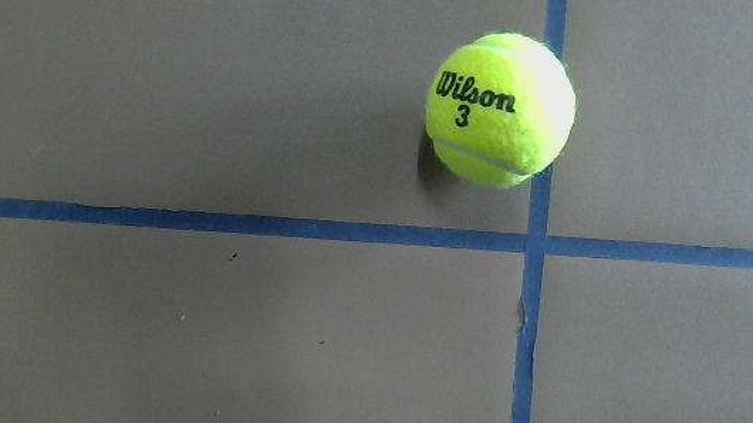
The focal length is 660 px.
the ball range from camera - 27.8 cm.
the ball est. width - 6.4 cm.
